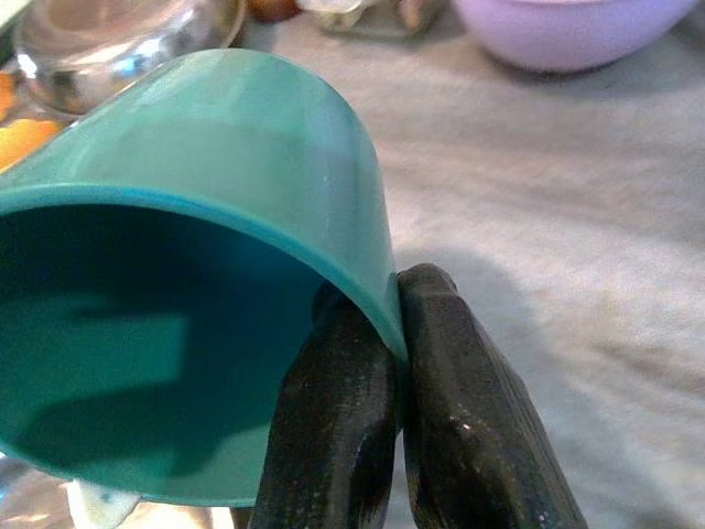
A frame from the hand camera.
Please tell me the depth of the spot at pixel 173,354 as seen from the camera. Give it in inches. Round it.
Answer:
5
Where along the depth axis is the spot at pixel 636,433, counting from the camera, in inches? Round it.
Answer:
6
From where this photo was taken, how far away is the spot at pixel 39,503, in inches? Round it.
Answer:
7
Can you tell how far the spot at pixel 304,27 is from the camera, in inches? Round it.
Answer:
13
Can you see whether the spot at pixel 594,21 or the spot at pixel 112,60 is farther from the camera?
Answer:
spot at pixel 112,60
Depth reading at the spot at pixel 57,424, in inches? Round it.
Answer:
4
